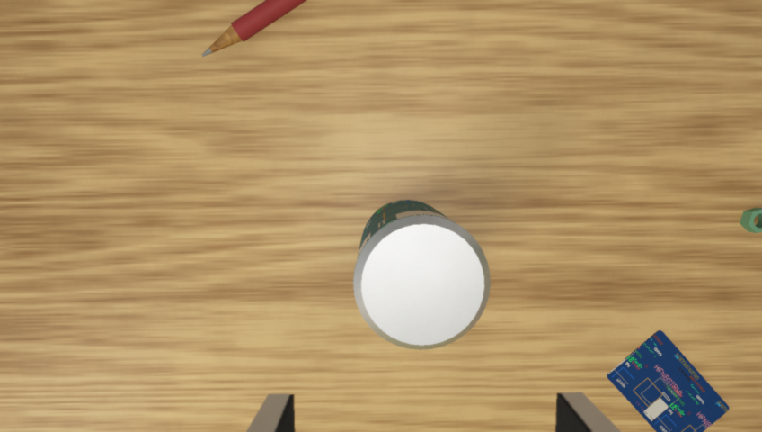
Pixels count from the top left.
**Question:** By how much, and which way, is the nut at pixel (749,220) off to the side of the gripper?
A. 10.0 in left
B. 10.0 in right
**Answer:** B

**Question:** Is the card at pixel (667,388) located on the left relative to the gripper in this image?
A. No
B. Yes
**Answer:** A

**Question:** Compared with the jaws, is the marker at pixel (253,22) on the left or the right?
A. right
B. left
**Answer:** B

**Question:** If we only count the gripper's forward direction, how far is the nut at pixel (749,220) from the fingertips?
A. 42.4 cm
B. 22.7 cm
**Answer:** B

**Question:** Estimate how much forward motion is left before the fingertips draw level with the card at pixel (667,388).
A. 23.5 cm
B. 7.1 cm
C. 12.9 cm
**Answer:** A

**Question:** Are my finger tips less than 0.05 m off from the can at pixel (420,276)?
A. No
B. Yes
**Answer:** A

